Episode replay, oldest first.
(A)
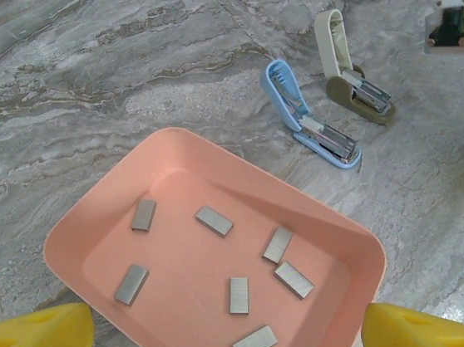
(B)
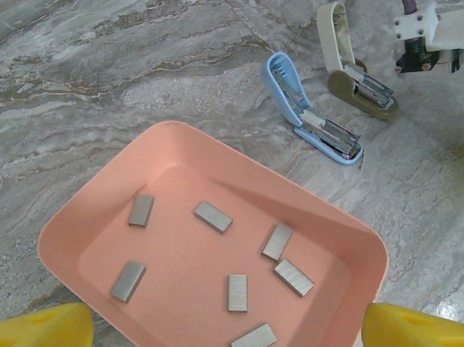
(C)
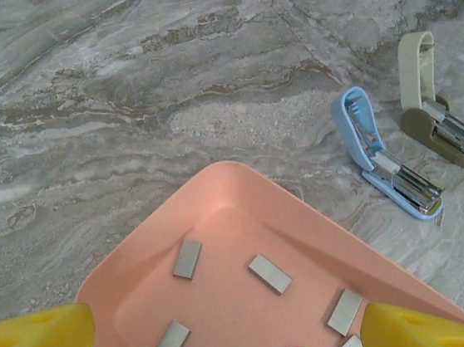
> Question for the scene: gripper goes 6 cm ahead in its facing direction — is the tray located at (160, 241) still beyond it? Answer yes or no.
yes
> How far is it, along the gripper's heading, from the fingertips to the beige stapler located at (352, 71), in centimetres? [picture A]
For the fingertips to be even with the beige stapler located at (352, 71), the arm must advance 25.3 cm.
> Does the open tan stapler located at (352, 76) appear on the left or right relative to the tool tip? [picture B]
The open tan stapler located at (352, 76) lies to the gripper's right.
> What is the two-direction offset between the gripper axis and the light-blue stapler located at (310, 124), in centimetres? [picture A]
The in-plane displacement between the gripper axis and the light-blue stapler located at (310, 124) amounts to 7.2 cm right and 1.0 cm up.
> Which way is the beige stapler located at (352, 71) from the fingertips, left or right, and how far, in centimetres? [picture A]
The sideways correction needed to align the end effector with the beige stapler located at (352, 71) is 11.5 cm right.
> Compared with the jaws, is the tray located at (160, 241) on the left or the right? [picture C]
Horizontally, the tray located at (160, 241) is offset from the gripper to the left.
